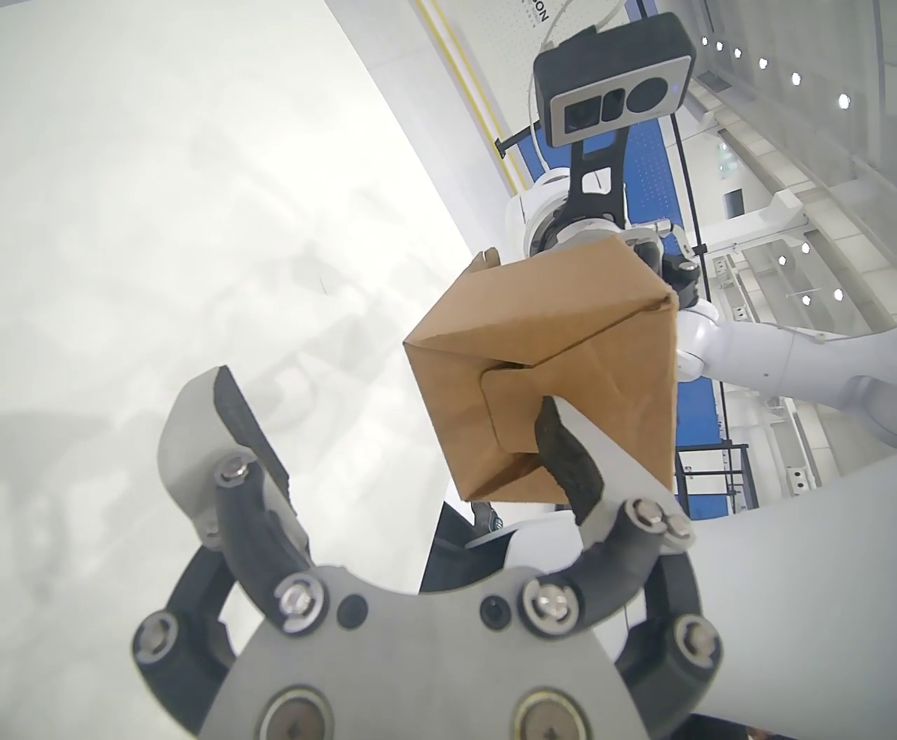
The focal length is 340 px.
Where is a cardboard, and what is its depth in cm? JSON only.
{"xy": [580, 324], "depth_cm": 9.5}
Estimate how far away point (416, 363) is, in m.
0.121
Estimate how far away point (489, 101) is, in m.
2.416
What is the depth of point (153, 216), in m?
0.240
